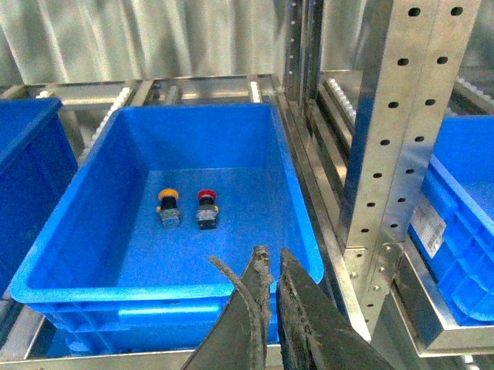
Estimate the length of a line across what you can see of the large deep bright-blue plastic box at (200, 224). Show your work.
Actual size ≈ 31.9 cm
Edges: (39, 235), (308, 217)
Size in the image = √((308 − 39)² + (235 − 217)²) = 270 px
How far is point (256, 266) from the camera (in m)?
0.086
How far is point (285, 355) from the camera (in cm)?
8.6
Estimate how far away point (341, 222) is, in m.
0.501
